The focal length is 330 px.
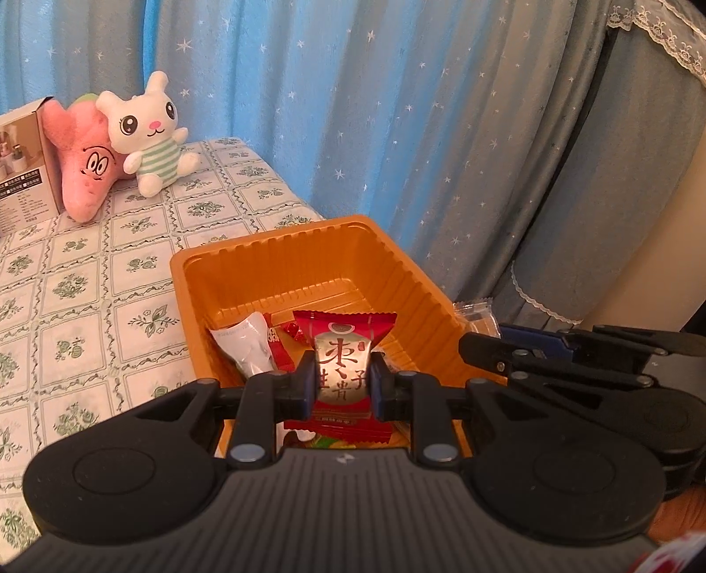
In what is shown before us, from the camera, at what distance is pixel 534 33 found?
2.007 feet

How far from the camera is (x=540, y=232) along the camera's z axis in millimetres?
979

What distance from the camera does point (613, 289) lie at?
3.147ft

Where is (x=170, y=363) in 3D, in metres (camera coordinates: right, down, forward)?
(-0.155, 0.075, 0.259)

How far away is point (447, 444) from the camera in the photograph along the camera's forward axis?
0.062m

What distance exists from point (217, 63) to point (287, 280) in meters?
0.505

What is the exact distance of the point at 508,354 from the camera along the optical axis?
14.9 cm

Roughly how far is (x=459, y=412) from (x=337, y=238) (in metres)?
0.273

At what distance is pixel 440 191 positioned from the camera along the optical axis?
1016 millimetres

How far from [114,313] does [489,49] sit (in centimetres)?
101.5

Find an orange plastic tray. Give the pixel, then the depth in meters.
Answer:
[247,263], 0.304 meters

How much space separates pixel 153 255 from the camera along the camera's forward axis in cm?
34.5

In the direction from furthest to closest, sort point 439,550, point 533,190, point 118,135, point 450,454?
point 533,190 > point 118,135 > point 450,454 > point 439,550

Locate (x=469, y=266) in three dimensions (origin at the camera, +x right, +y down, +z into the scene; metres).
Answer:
(0.462, -0.046, 1.164)

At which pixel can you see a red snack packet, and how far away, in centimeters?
[343, 349], 13.9 centimeters

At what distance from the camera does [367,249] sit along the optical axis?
1.143 ft

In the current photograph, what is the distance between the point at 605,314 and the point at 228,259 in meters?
1.370

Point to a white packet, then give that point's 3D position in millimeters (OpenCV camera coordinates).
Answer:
(247, 349), at (-73, 53, 238)

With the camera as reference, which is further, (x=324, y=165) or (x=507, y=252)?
(x=507, y=252)

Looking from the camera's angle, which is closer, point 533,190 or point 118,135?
point 118,135
